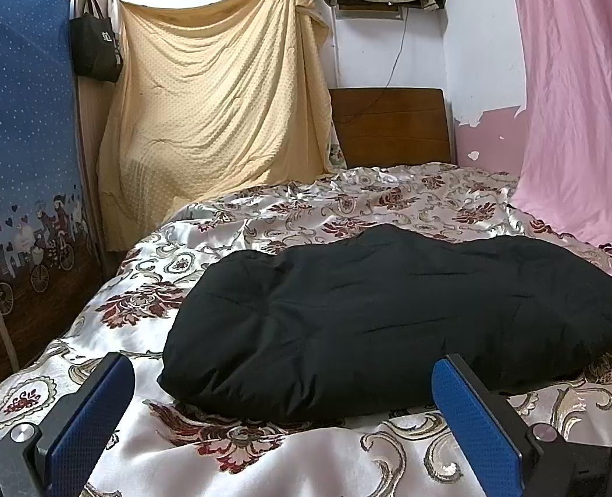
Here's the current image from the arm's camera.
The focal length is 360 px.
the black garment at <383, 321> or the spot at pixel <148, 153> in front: the black garment at <383, 321>
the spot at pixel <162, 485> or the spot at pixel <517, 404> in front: the spot at pixel <162, 485>
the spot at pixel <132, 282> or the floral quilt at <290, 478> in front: the floral quilt at <290, 478>
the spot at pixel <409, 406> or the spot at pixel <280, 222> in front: the spot at pixel <409, 406>
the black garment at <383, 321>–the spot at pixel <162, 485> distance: 21.3 cm
